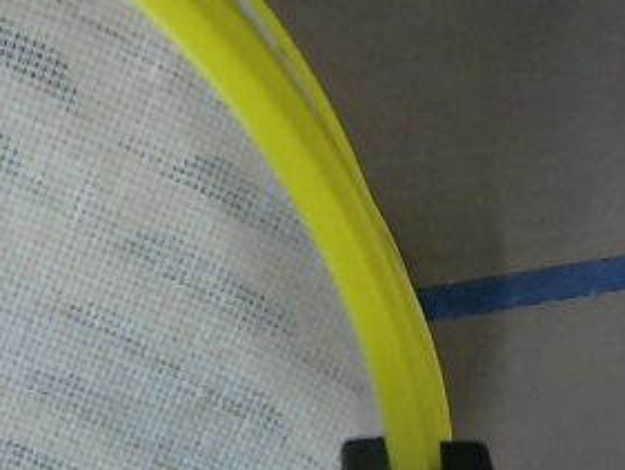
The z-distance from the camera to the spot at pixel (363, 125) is 27.9 cm.
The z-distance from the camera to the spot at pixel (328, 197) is 13.5 cm.
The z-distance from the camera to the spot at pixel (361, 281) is 13.9 cm.
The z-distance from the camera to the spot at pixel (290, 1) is 27.2 cm.
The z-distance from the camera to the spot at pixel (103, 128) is 15.9 cm.
